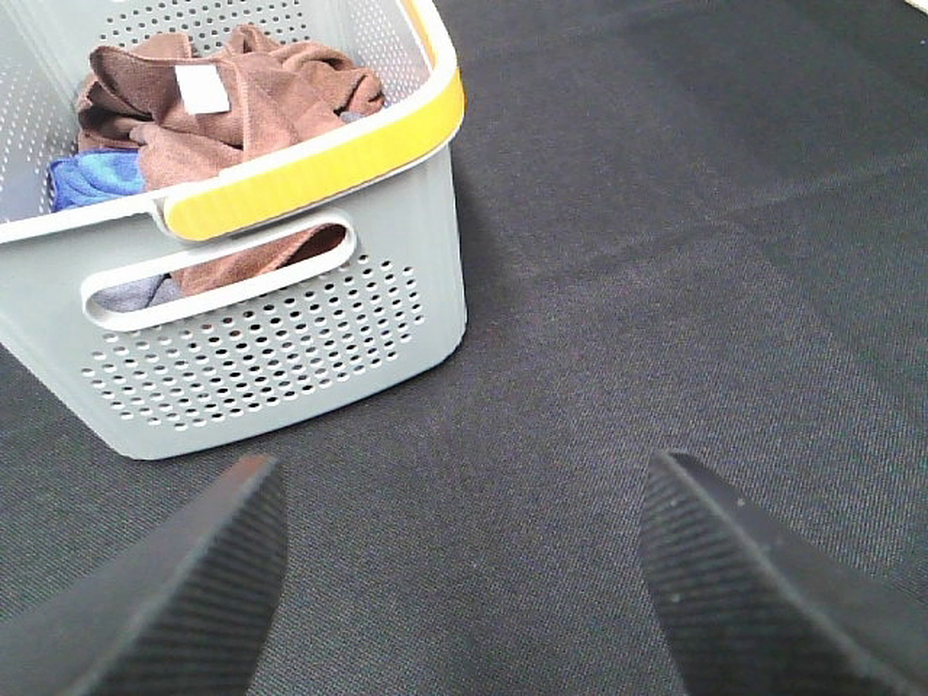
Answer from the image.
**In a horizontally flipped print of this photo, which half, left or right, should you tell a friend to check for the part of the reddish-brown towel at (276, 90)?**
Right.

**If this photo were cut into a left photo and a right photo, which one, right or left, would the grey perforated basket at (290, 348) mostly be missing from?**
Right.

**Left or right: which direction should I push the grey perforated basket at (290, 348) to close its gap with the photo's centre line?**
Right.

